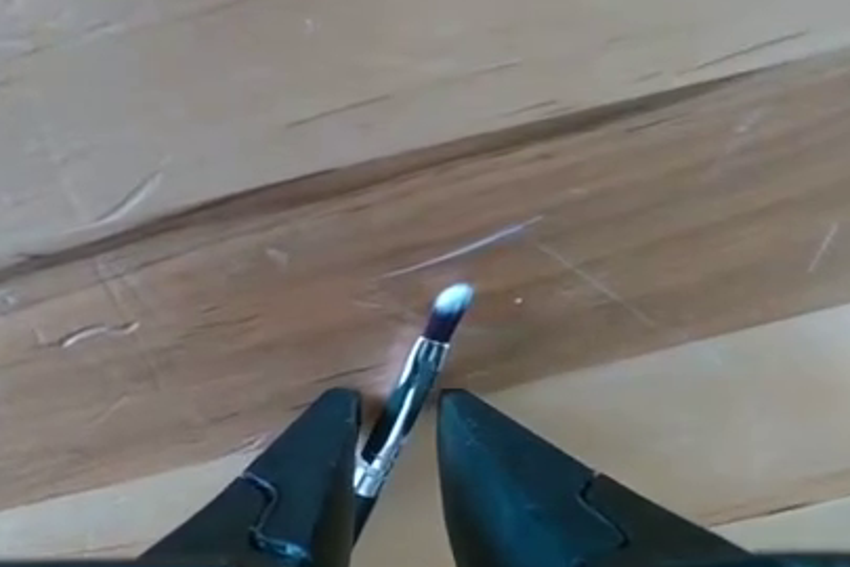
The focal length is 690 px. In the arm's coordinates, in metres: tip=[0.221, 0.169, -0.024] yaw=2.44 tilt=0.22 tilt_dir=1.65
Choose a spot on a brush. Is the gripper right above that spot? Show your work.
Brush: pixel (422, 366)
Going straight down, the gripper lands at: (409, 417)
Error right in the picture ≈ 0.001 m
Error up in the picture ≈ 0.011 m
Picture right, in the arm's axes = (cos(yaw), sin(yaw)) = (cos(2.44), sin(2.44)) = (-0.764, 0.645)
Picture up, in the arm's axes = (-sin(yaw), cos(yaw)) = (-0.645, -0.764)
Move = error right · picture right + error up · picture up = 0.001 · (-0.764, 0.645) + 0.011 · (-0.645, -0.764) = (-0.008, -0.008) m
Target = tip + move = (0.221, 0.169) + (-0.008, -0.008) = (0.213, 0.161) m
Distance to move = √((-0.008)² + (-0.008)²) = 0.011 m
Lined up (within 0.02 m)? 0.011 < 0.02, so yes
